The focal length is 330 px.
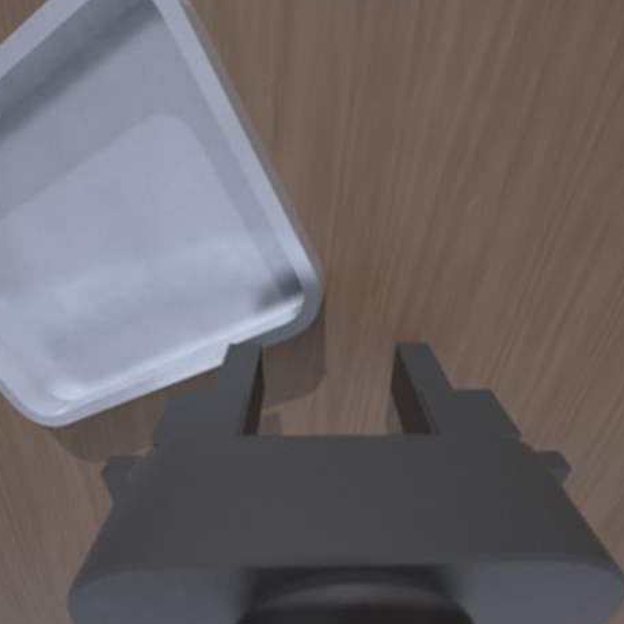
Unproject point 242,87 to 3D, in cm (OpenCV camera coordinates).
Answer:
(-2.3, -7.5, 10.8)

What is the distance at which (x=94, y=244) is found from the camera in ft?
0.447

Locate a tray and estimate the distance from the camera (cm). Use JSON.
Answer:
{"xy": [110, 204], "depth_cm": 12.8}

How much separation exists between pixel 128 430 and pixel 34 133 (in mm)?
143

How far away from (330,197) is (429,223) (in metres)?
0.037

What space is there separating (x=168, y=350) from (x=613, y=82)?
0.607ft

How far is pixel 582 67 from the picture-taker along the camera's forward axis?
3.67 inches

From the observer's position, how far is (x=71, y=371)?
0.166 meters

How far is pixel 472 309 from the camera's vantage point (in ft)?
0.417

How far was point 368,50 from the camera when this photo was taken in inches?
3.90

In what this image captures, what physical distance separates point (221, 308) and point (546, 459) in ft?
0.391

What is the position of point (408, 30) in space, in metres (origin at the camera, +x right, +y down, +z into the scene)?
(0.029, -0.084, 0.096)

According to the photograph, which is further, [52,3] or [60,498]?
[60,498]

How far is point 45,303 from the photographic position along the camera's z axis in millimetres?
152

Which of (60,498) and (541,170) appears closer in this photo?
(541,170)

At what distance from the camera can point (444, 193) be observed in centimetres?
11.2

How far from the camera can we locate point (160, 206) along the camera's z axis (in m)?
0.126
